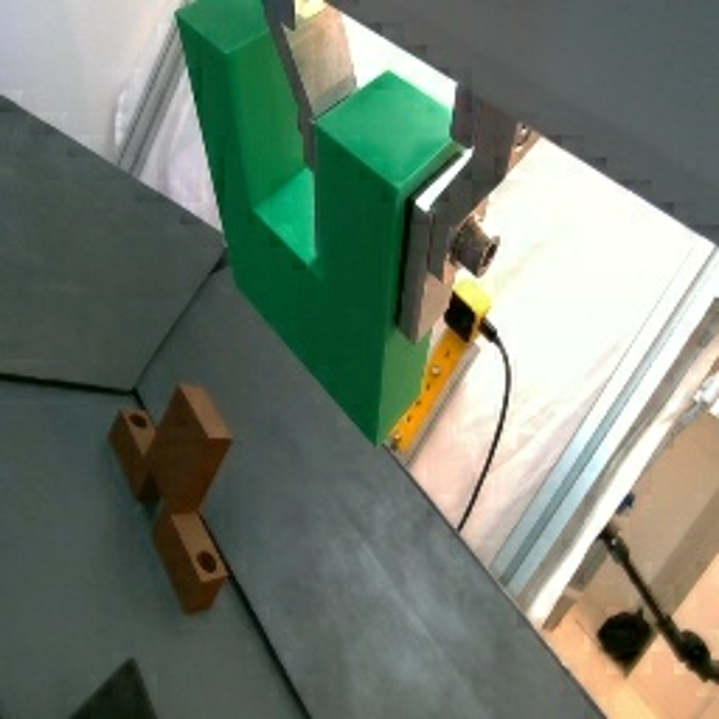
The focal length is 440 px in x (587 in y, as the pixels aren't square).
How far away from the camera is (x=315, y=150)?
12.2 cm

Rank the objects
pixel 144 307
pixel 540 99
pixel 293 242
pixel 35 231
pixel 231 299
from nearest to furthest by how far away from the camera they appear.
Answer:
pixel 540 99
pixel 293 242
pixel 35 231
pixel 144 307
pixel 231 299

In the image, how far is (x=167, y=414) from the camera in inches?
16.38

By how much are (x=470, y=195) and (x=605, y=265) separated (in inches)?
19.75

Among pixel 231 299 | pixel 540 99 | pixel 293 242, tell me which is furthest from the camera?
pixel 231 299

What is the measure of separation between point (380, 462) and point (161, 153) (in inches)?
25.14

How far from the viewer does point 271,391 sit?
548 mm

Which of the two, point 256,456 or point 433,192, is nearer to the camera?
point 433,192

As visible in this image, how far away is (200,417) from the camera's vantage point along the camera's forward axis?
40.1 centimetres

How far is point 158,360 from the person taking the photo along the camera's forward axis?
0.564 m

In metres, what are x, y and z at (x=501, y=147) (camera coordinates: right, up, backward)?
(0.032, 0.035, -0.094)

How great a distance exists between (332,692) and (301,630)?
0.161 ft

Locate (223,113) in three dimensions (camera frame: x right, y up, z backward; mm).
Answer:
(-44, 64, -151)

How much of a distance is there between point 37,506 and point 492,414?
47.9 cm

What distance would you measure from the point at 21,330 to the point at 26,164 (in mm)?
126

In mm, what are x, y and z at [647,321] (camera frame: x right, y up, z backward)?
(324, 34, -476)

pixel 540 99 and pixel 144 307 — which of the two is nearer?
pixel 540 99

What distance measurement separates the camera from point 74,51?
0.861 metres

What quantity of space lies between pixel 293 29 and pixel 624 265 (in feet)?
1.704

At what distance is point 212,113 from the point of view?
0.512 ft

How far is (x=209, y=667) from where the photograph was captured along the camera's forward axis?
35.6 cm

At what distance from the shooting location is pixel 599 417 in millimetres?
480
